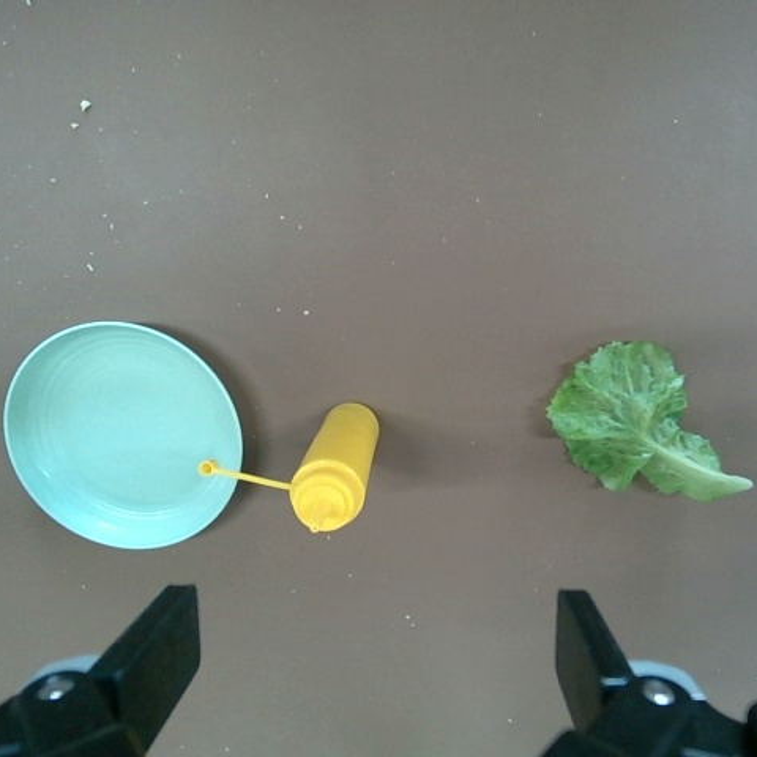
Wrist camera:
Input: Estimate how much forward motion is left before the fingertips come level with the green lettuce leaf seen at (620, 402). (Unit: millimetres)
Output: about 332 mm
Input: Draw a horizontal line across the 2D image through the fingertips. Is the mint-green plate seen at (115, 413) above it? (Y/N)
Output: Y
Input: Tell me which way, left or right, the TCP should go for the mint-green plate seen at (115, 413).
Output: left
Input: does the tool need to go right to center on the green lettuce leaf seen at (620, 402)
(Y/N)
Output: Y
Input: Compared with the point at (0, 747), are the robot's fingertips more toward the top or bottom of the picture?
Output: top
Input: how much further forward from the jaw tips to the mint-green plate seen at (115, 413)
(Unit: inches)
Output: about 14.1 in
